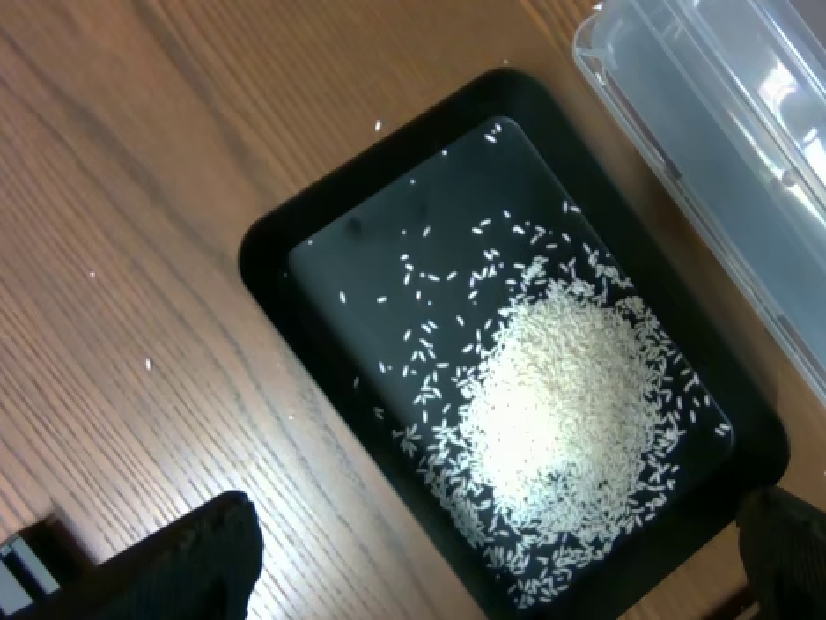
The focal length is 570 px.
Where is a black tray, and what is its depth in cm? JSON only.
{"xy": [407, 187], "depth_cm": 32.9}
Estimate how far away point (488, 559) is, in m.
0.322
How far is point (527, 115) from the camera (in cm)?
33.6
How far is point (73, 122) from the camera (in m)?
0.309
